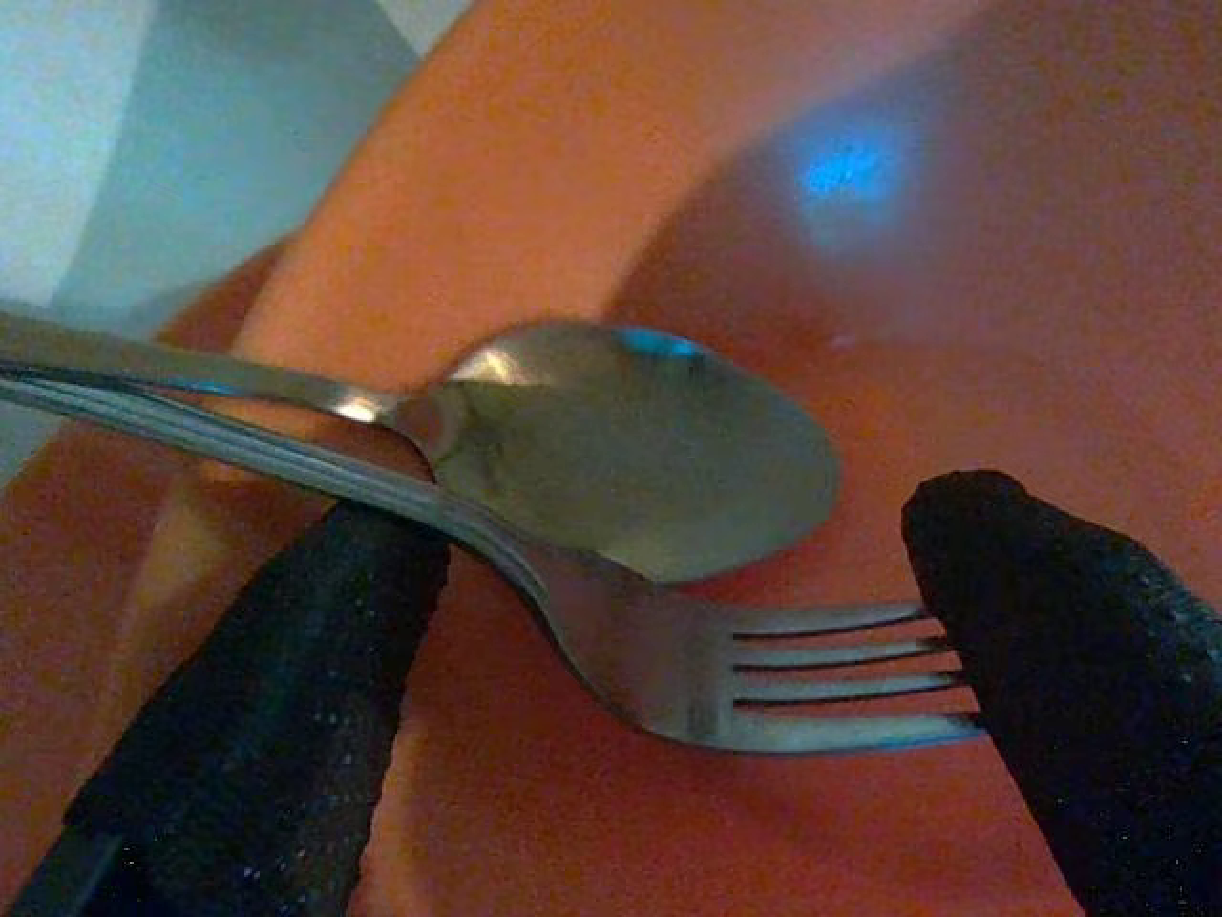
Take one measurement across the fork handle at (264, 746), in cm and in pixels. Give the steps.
True span ~ 2.1 cm
Edges: (161, 690), (373, 805)
Span in pixels = sqrt((373 - 161)**2 + (805 - 690)**2) = 241 px
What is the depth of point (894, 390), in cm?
14.9
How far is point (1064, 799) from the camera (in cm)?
7.1
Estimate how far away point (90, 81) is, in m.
0.174
